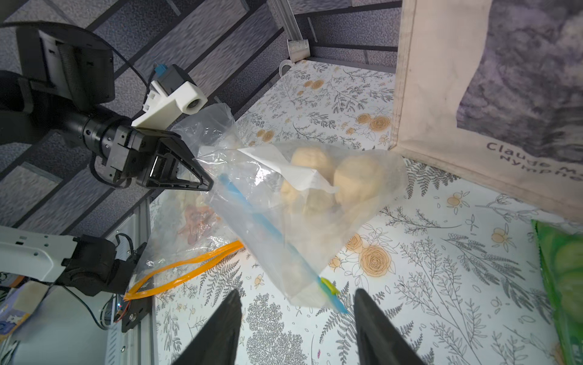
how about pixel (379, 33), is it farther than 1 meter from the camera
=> no
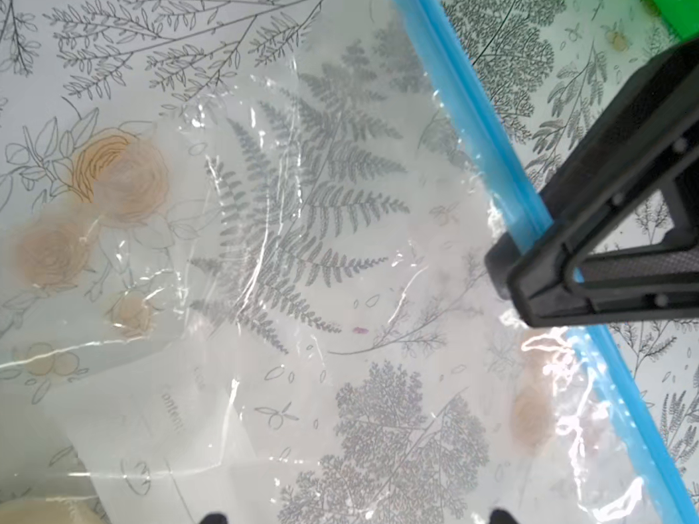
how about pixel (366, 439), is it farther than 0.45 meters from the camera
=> no
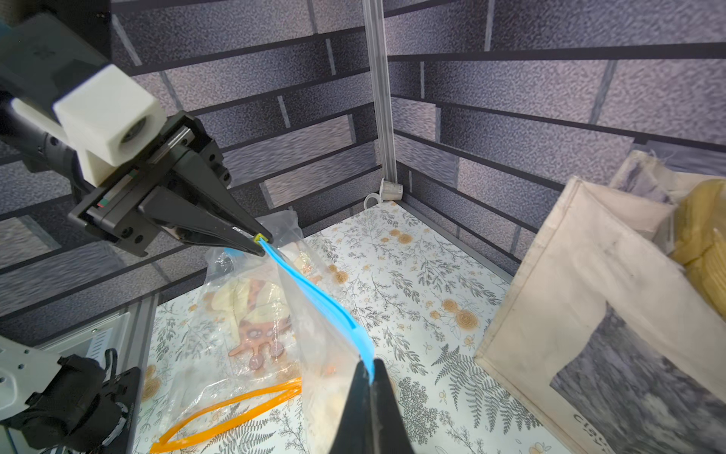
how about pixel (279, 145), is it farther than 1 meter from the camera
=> no
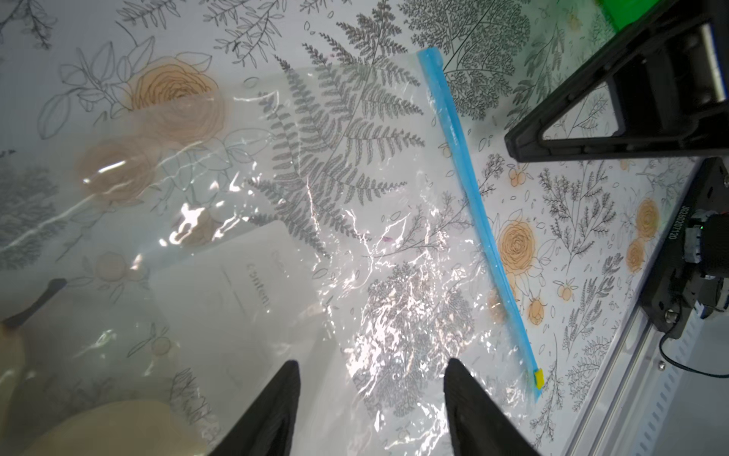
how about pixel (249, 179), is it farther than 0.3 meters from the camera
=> no
